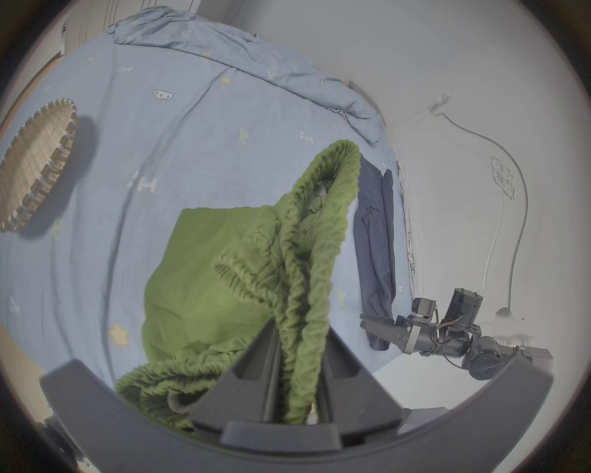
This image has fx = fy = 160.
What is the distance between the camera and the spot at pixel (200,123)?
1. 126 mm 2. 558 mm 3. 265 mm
3
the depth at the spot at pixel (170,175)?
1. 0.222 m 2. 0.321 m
1
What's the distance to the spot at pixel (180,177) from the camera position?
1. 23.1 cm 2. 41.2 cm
1
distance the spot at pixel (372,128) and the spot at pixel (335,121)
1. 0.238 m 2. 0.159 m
1
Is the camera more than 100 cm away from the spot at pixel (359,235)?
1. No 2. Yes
1
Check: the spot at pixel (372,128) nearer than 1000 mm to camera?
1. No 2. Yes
2
